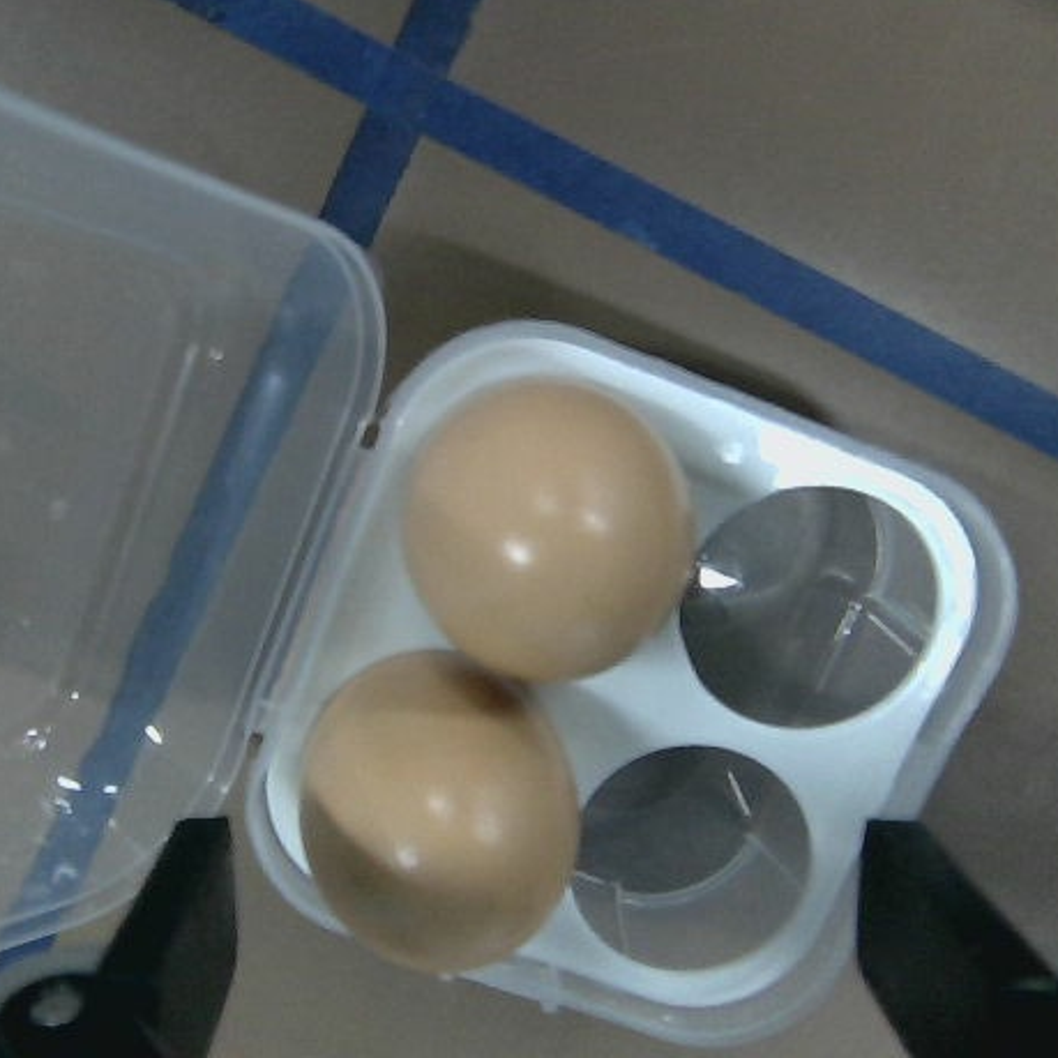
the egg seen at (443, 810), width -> 0.044 m.
